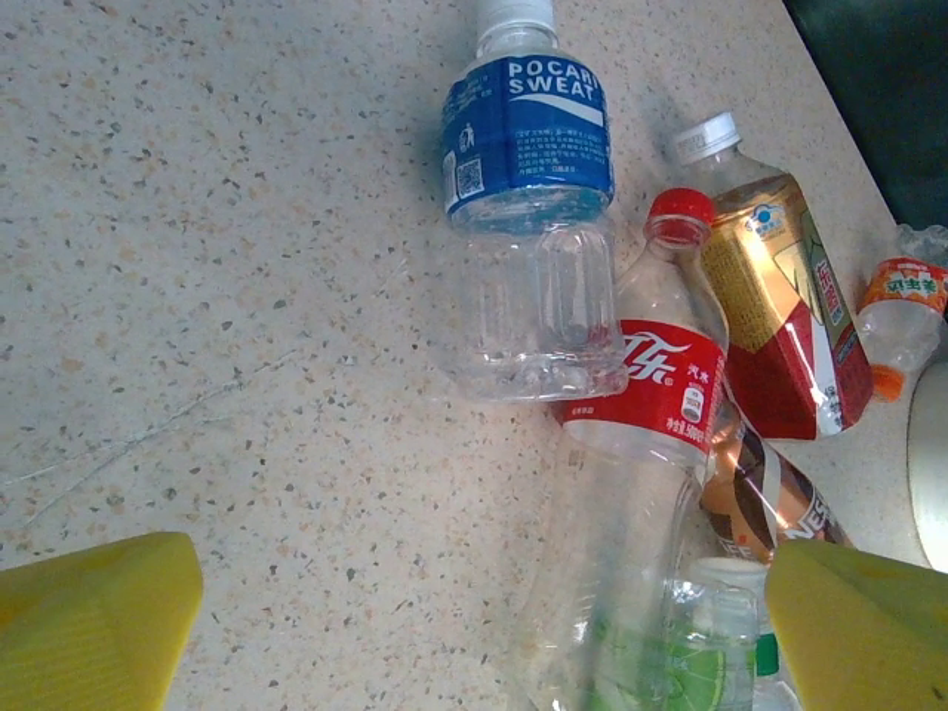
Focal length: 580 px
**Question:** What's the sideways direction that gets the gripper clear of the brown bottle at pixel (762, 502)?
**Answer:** left

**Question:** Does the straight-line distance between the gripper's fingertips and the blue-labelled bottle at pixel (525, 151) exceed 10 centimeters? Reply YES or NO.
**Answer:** YES

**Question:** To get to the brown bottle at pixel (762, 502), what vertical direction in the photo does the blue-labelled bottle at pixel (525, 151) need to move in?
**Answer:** down

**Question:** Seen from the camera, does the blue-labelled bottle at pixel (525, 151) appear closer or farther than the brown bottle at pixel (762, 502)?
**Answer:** closer

